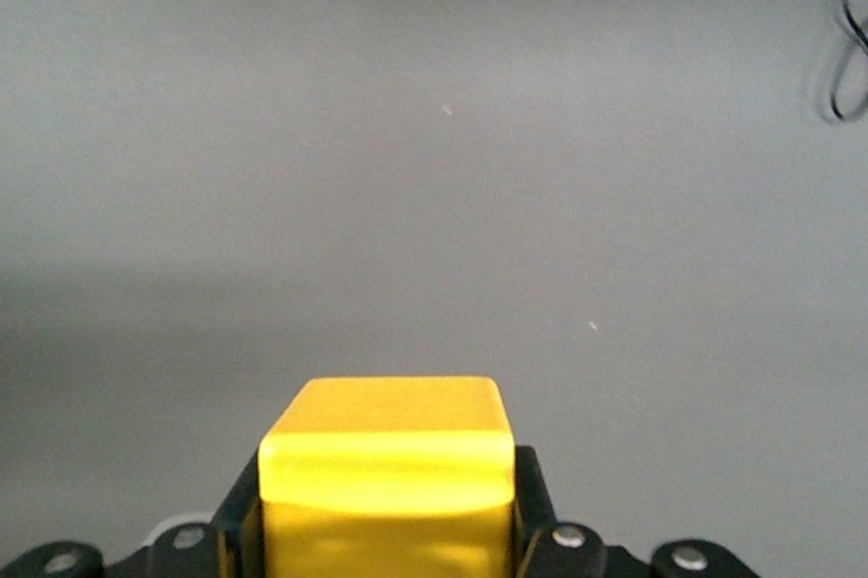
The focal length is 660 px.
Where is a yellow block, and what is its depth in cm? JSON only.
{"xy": [383, 473], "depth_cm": 12.6}
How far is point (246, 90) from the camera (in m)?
0.54
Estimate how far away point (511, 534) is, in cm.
12.7
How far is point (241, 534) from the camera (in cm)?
12.5
